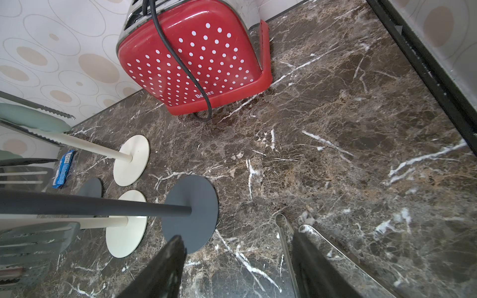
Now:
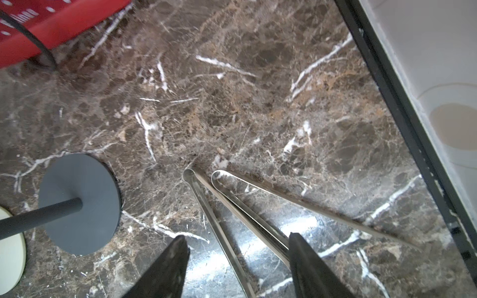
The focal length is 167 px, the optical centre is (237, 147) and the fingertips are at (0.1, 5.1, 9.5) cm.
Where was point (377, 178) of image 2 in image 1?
out of view
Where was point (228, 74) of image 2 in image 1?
[327, 148]
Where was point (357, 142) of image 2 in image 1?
[475, 251]
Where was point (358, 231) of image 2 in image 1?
out of view
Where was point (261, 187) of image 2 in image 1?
[347, 258]
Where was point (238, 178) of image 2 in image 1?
[325, 239]
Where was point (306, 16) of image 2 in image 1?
[410, 118]
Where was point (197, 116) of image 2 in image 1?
[294, 174]
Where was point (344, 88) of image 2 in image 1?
[456, 188]
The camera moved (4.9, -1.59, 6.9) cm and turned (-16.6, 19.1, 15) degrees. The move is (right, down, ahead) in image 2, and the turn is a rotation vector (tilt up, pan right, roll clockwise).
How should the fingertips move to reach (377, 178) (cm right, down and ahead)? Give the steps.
Match in image 1: out of view, so can't triangulate
Depth ~ 19.5 cm
Right of the camera ~ 16.4 cm
Down from the camera ~ 3.4 cm
From the fingertips = (right, down, depth) - fingertips = (16.4, 3.4, 19.5) - (0.1, 5.1, 9.5) = (16.3, -1.7, 10.0) cm
If I closed now, would that point be between the fingertips? no
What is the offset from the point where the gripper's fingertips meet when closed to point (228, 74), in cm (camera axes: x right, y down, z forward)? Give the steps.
Match in image 1: (327, 148)
Lens distortion: small
Corrected for the turn = (327, 148) rotated by (16.6, -19.1, -15) degrees = (259, 86)
Parallax in x = 259 - 228 = 31 px
Pixels from centre = 259 - 237 = 22 px
Depth = (focal length * move right - pixels from centre * move ahead) / parallax = (167 * 4.9 - 22 * 6.9) / 31 = (818.3 - 151.8) / 31 = 666.5 / 31 = 21.5 cm
Right of the camera ~ -1.2 cm
Down from the camera ~ -8.9 cm
From the fingertips = (right, down, depth) - fingertips = (-1.2, -8.9, 21.5) - (0.1, 5.1, 9.5) = (-1.3, -14.0, 12.0) cm
If I closed now, would that point be between the fingertips? no
